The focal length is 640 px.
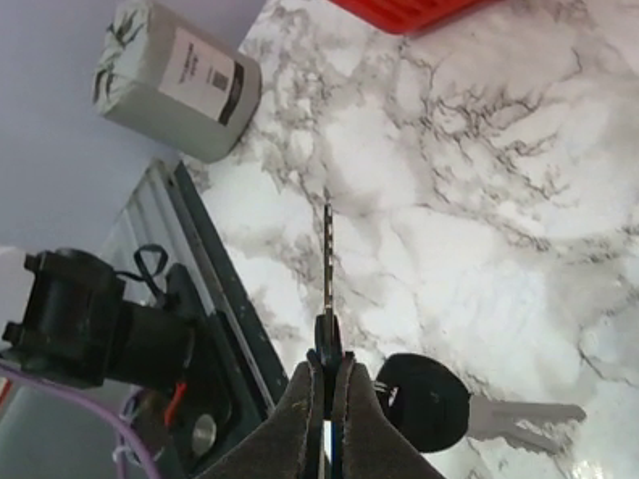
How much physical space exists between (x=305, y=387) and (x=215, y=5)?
61.3cm

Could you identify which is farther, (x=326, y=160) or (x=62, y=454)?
(x=62, y=454)

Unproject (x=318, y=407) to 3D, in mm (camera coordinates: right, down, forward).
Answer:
(0, 30, 112)

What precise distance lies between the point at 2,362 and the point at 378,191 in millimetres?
282

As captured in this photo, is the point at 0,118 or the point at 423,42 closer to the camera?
the point at 423,42

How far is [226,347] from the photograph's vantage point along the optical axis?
0.483m

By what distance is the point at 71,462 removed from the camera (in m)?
0.634

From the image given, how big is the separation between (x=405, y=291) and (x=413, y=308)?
15 mm

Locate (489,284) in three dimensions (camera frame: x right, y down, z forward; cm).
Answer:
(8.6, 2.3, 31.6)

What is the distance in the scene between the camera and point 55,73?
0.651 m

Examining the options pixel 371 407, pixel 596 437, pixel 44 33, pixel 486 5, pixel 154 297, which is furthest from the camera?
pixel 44 33

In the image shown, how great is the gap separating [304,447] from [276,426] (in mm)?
12

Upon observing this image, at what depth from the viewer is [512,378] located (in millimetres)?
286

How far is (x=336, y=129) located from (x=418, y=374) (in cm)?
32.9

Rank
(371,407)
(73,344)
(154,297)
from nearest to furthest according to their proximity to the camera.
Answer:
1. (371,407)
2. (73,344)
3. (154,297)

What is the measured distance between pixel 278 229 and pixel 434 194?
155 mm

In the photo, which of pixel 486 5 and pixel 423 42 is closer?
pixel 486 5

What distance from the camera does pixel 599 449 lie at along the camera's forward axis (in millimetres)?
242

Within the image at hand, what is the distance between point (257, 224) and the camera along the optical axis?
1.692 ft

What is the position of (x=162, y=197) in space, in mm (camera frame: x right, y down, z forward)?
(-165, -43, 687)

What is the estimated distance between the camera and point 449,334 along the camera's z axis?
324 millimetres

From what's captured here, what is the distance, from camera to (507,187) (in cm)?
33.0

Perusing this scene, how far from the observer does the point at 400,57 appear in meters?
0.445
